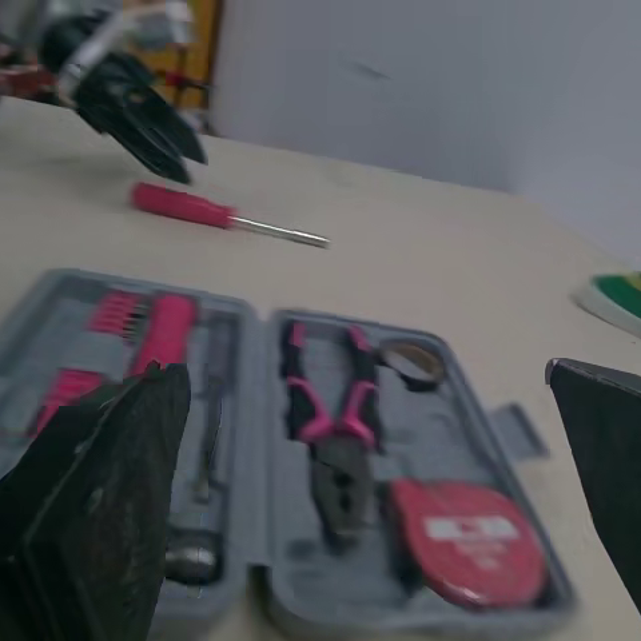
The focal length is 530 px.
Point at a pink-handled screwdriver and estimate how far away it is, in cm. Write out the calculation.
Location: (154, 199)
Opposite edges: (131, 193), (329, 243)
Span in the image = √((329 − 131)² + (243 − 193)²) = 204 px
True span ≈ 17.7 cm
Distance = focal length × true span / span in the image = 530 × 17.7 / 204 = 46.0 cm
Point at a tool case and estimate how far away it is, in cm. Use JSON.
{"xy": [438, 434], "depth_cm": 28.6}
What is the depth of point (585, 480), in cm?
8.8
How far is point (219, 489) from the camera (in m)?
0.212
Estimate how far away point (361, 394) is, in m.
0.279
